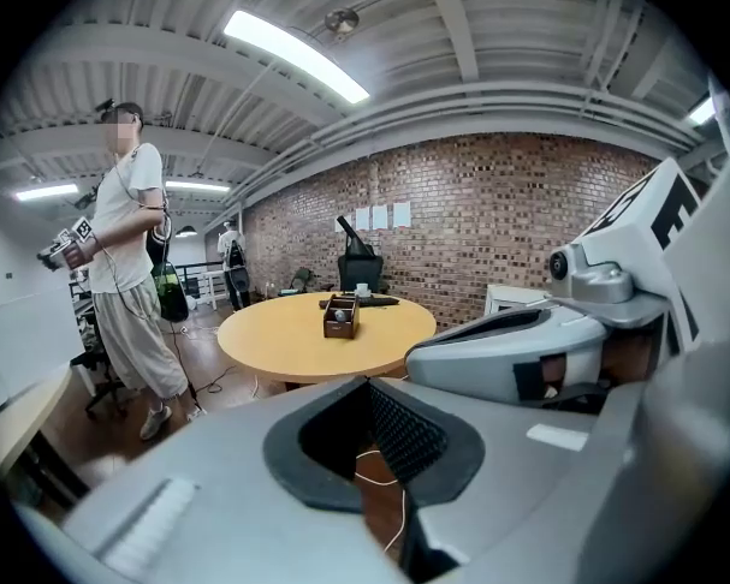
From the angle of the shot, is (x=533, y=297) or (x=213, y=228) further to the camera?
(x=213, y=228)

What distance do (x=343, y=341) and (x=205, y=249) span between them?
223.55 inches

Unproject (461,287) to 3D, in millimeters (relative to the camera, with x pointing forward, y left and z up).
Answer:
(1842, -1050, 45)

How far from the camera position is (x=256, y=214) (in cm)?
383.9

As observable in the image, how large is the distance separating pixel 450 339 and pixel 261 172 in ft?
12.769

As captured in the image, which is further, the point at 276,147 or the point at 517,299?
the point at 276,147

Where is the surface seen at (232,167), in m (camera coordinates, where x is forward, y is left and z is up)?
(2.810, 2.747, 2.587)

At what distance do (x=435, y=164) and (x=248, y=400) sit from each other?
2.911 metres

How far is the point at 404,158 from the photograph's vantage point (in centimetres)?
187.6

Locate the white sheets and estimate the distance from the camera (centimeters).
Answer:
(380, 216), 219.5 centimeters

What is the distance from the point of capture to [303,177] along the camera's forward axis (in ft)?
9.110

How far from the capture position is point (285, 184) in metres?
3.057

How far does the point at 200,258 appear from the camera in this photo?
3.902 m

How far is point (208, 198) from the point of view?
3.568m

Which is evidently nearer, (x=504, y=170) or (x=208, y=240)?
(x=504, y=170)

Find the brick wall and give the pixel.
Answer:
[498, 214]

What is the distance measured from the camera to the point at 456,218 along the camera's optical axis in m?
1.737

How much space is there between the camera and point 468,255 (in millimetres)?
1744

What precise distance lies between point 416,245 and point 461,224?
548mm
